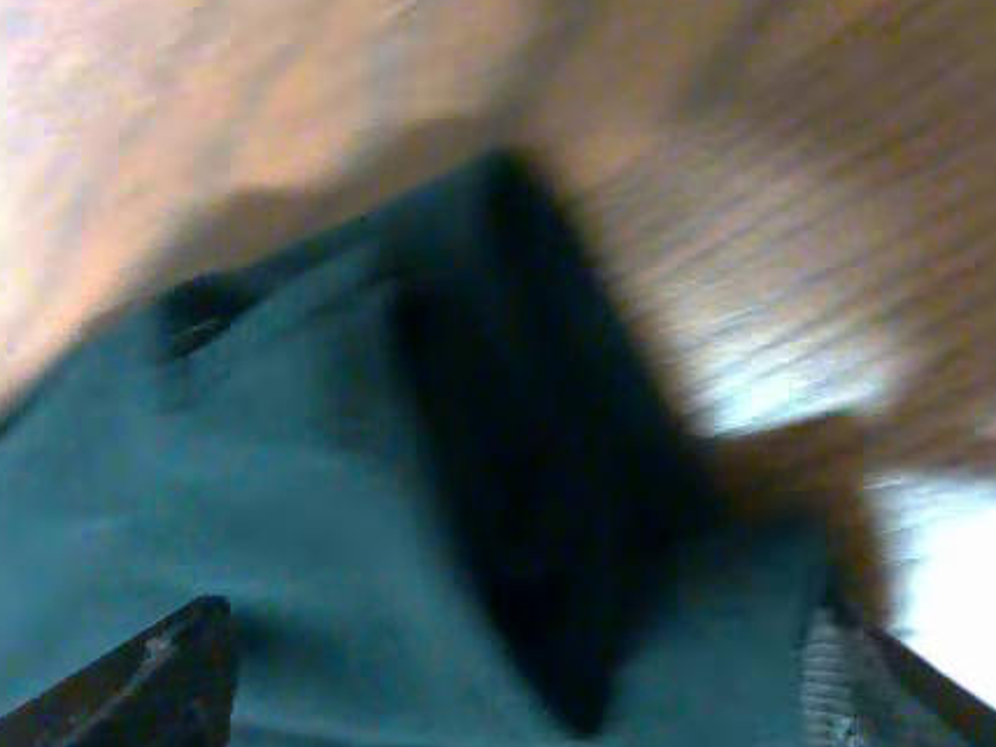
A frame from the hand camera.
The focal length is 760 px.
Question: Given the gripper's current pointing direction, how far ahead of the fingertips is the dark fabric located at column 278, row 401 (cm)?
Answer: Approx. 5.3 cm

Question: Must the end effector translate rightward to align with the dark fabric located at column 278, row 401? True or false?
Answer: False

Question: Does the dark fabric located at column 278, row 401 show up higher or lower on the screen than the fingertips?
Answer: Higher

